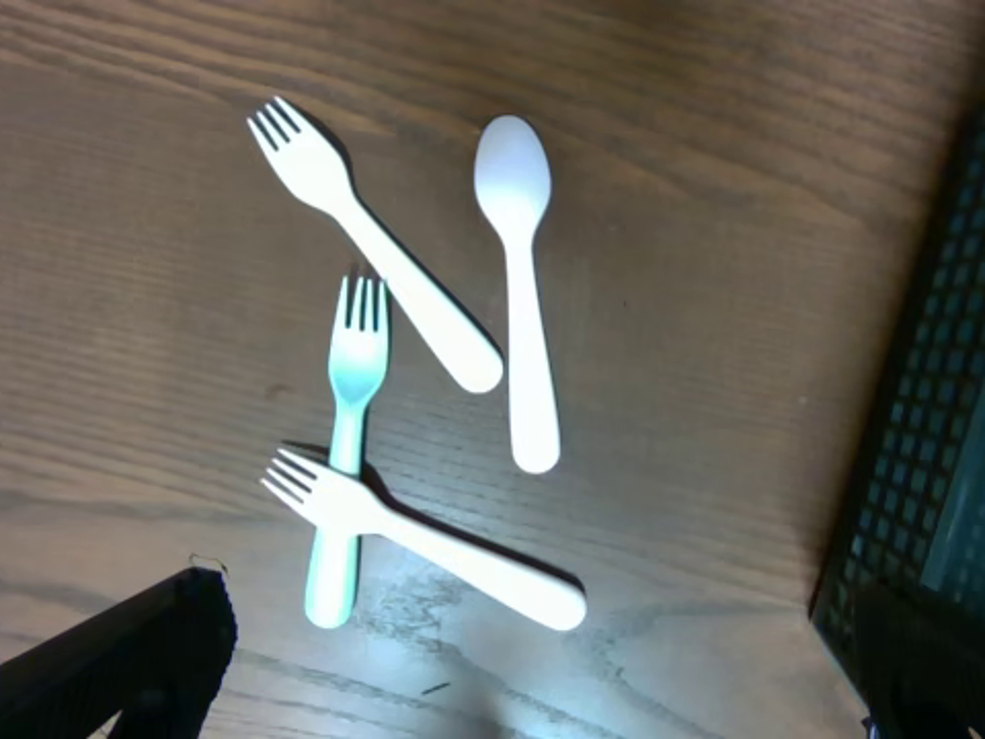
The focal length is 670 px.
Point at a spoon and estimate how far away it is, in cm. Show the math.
Location: (511, 171)
Endpoints: (510, 115), (522, 468)
Apparent size = sqrt((522 - 510)^2 + (468 - 115)^2) = 353 px
Real size ≈ 16.0 cm
Distance = focal length * real size / apparent size = 670 * 16.0 / 353 = 30.4 cm
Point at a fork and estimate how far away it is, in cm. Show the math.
Location: (306, 161)
Endpoints: (263, 109), (494, 387)
Apparent size = sqrt((494 - 263)^2 + (387 - 109)^2) = 361 px
Real size ≈ 16.1 cm
Distance = focal length * real size / apparent size = 670 * 16.1 / 361 = 29.9 cm
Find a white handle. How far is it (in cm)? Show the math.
Location: (456, 339)
Endpoints: (349, 206), (493, 386)
Apparent size = sqrt((493 - 349)^2 + (386 - 206)^2) = 231 px
Real size ≈ 10.3 cm
Distance = focal length * real size / apparent size = 670 * 10.3 / 231 = 29.9 cm
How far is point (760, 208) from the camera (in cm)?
30.7
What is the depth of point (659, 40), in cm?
30.1
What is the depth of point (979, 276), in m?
0.256
